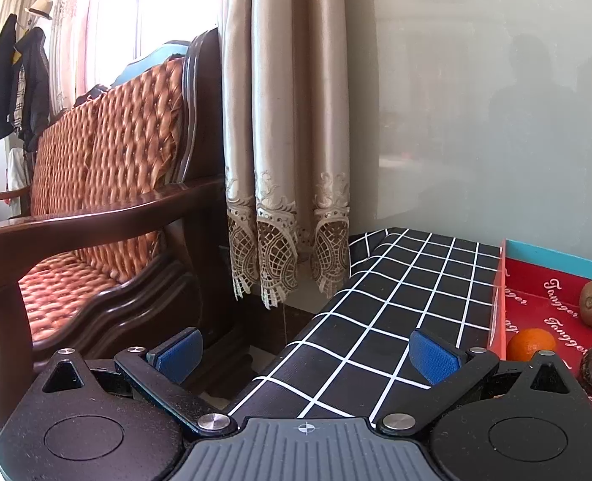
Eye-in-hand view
How do point (206, 240) and point (275, 23) compare, which is closer to the camera? Answer in JSON. Answer: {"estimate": "point (275, 23)"}
Of point (469, 39) and point (156, 8), which sits deeper in the scene? Answer in JSON. Answer: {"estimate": "point (156, 8)"}
Measure point (156, 8) to point (197, 143), straight line. Give it in cm. Answer in JSON. Answer: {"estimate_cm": 79.7}
Is it more than 100 centimeters from the camera to point (197, 143)? Answer in JSON. Answer: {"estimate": false}
Estimate the distance between the camera and point (99, 112). Give it in cm. Answer in JSON. Answer: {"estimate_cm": 78.6}
